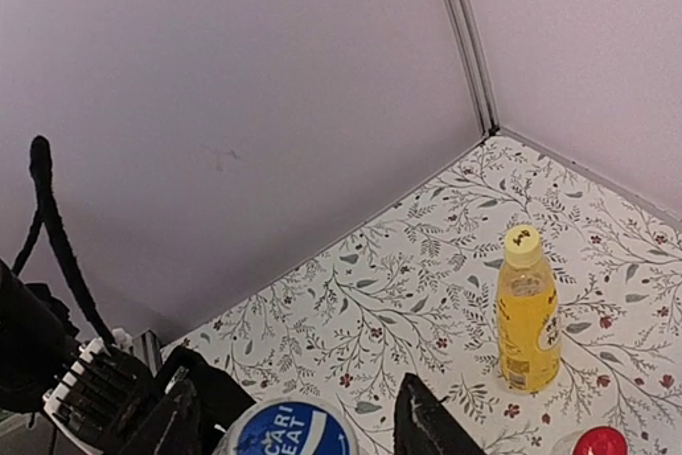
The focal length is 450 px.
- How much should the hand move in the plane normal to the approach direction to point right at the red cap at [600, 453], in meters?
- 0.16 meters to the right, 0.12 meters down
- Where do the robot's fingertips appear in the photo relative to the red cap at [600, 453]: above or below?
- above
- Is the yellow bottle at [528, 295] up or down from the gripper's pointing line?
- down
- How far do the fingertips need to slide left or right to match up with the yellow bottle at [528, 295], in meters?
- 0.19 meters to the right
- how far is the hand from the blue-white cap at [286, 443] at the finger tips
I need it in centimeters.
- approximately 1 centimeter
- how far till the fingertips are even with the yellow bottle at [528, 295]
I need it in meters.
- approximately 0.18 meters
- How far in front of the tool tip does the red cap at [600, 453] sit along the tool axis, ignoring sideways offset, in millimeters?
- approximately 22 millimeters
